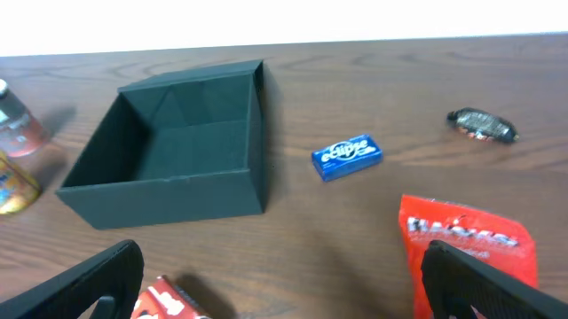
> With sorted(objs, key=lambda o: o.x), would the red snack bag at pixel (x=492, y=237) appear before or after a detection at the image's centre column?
After.
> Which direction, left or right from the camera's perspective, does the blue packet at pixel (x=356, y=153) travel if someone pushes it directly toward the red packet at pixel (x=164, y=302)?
Left.
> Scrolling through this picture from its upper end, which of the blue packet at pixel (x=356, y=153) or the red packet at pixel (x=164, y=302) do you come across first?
The blue packet.
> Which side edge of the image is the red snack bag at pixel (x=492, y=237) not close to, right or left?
Left.
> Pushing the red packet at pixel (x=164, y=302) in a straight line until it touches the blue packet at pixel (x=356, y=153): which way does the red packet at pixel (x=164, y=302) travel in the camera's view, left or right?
Right.
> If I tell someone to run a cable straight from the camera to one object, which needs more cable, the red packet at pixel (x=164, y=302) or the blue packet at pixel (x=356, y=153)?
The blue packet.
